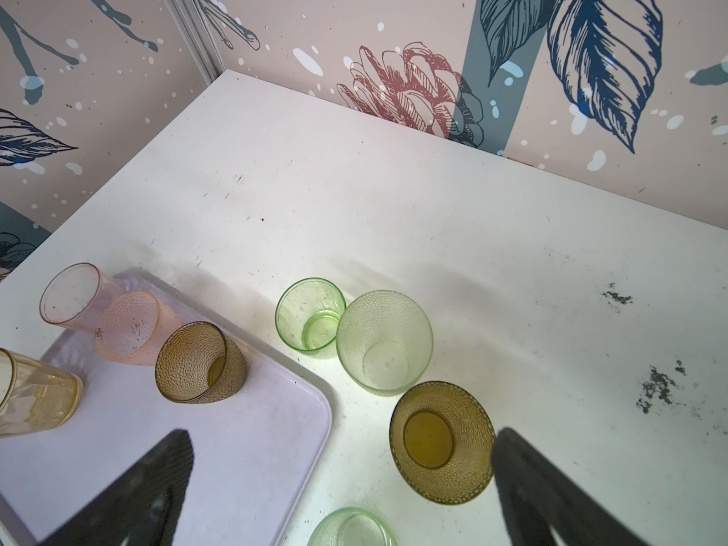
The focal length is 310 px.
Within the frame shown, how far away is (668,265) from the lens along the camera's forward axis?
1.244ft

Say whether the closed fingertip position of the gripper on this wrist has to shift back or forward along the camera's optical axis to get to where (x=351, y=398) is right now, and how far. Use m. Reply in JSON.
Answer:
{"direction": "forward", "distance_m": 0.248}

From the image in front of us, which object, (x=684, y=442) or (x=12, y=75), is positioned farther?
(x=12, y=75)

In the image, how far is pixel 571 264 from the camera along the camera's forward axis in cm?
38.9

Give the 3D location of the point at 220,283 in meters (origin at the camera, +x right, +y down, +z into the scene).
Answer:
(-0.202, 0.013, 0.418)

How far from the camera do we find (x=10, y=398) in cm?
28.2

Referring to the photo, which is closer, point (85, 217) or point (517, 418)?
point (517, 418)

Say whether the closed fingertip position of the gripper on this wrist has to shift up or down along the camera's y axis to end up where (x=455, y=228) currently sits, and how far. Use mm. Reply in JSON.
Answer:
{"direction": "up", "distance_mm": 105}

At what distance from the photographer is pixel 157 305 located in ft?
1.040

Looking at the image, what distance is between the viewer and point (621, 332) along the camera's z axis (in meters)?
0.351

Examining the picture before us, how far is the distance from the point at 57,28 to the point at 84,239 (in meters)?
0.310

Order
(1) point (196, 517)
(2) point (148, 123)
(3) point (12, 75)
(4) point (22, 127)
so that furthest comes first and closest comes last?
(2) point (148, 123)
(4) point (22, 127)
(3) point (12, 75)
(1) point (196, 517)

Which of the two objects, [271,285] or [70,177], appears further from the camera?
[70,177]

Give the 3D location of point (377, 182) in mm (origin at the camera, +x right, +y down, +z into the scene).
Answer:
(19, -130, 470)

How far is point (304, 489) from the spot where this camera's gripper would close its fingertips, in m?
0.269

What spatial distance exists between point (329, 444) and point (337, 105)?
0.512 metres

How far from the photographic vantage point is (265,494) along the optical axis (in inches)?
12.07

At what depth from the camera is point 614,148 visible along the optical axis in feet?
1.332

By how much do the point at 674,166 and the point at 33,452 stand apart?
823 mm

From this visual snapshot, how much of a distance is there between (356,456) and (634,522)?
0.800ft

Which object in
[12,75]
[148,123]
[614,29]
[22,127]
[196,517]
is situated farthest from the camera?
[148,123]

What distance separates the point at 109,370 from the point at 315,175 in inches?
14.99

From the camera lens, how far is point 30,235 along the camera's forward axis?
0.516 meters

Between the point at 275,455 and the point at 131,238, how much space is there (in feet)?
1.280

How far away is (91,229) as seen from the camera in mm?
482

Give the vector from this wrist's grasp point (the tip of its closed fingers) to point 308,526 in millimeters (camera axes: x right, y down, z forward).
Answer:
(-47, 180, 202)

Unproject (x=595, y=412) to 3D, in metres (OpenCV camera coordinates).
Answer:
(0.227, 0.128, 0.321)
